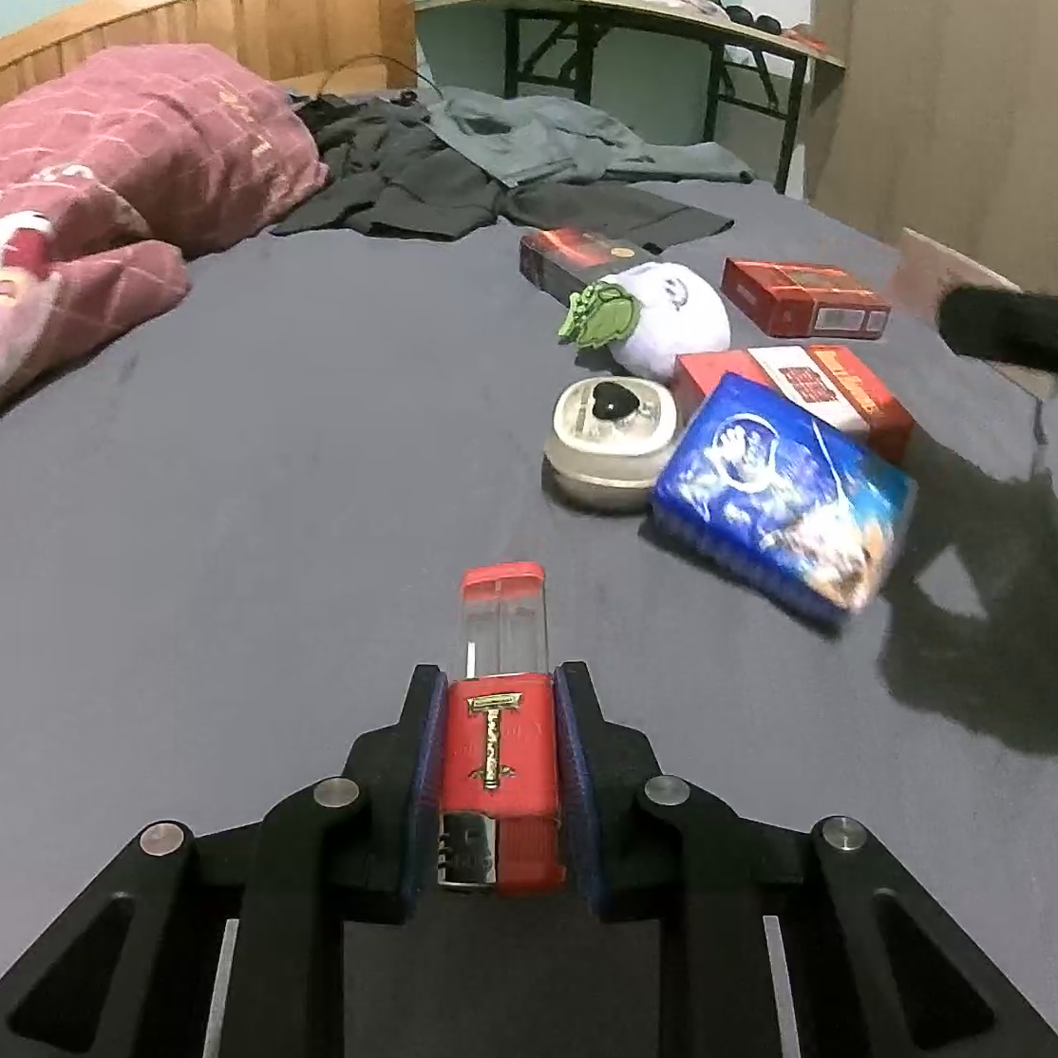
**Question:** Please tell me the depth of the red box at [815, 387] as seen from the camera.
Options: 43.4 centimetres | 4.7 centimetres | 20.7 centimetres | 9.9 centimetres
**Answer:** 20.7 centimetres

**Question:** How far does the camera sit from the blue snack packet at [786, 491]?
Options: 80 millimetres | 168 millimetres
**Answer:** 168 millimetres

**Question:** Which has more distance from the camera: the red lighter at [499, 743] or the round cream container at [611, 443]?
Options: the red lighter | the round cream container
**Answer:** the round cream container

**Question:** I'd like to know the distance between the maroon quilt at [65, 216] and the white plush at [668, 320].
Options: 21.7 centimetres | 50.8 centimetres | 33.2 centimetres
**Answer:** 33.2 centimetres

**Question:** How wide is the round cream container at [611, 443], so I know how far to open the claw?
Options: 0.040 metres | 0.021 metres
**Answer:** 0.040 metres

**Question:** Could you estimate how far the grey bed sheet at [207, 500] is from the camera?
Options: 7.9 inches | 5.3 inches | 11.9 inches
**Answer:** 7.9 inches

